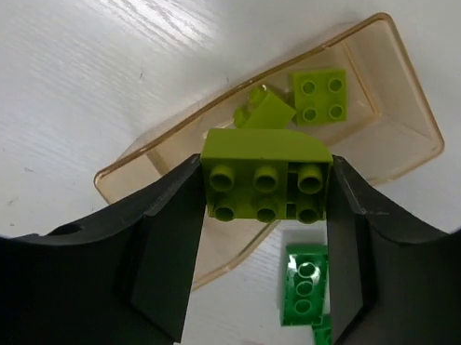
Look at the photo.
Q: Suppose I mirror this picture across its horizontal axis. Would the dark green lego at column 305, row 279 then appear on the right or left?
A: right
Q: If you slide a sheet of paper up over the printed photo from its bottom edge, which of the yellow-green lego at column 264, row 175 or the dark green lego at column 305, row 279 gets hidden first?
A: the dark green lego
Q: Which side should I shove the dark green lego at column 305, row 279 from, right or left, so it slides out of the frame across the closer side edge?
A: left
